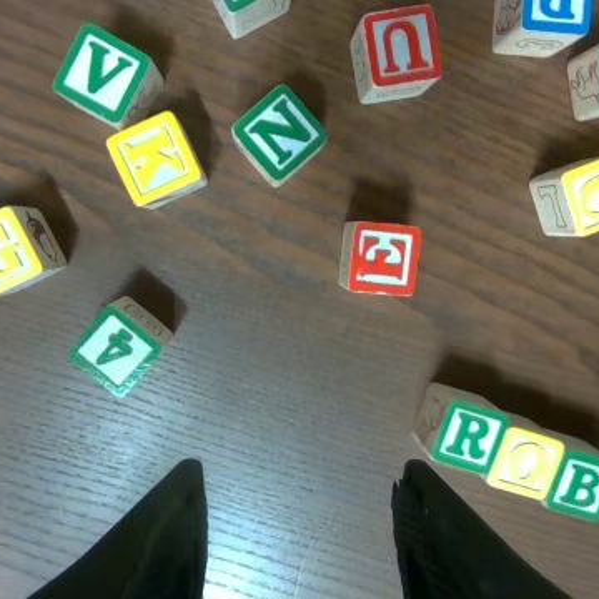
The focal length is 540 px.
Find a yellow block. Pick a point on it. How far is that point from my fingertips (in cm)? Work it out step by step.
Where the fingertips would meet: pixel (292, 491), depth ≈ 9.5 cm
Yellow block: pixel (528, 463), depth ≈ 24.8 cm
Forward = object depth - fingertip depth = 24.8 - 9.5 = 15.3 cm
Right of the fingertips ≈ 10.7 cm
Down from the fingertips ≈ 4.2 cm
Total distance = sqrt(forward^2 + right^2 + down^2) = sqrt(15.3^2 + 10.7^2 + 4.2^2) = 19.1 cm
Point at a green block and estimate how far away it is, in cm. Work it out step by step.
Position in the image: (280, 133)
Edge pixels: (254, 106), (304, 164)
Apparent size = sqrt((304 - 254)^2 + (164 - 106)^2) = 77 px
True size ≈ 3.1 cm
Depth = focal length * true size / apparent size = 540 * 3.1 / 77 = 21.7 cm
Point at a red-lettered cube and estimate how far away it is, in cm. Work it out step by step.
Position in the image: (380, 243)
Edge pixels: (342, 255), (417, 262)
Apparent size = sqrt((417 - 342)^2 + (262 - 255)^2) = 75 px
True size ≈ 3.2 cm
Depth = focal length * true size / apparent size = 540 * 3.2 / 75 = 23.0 cm
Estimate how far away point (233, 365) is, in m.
0.264
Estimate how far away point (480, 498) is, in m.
0.283
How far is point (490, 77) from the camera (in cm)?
25.6
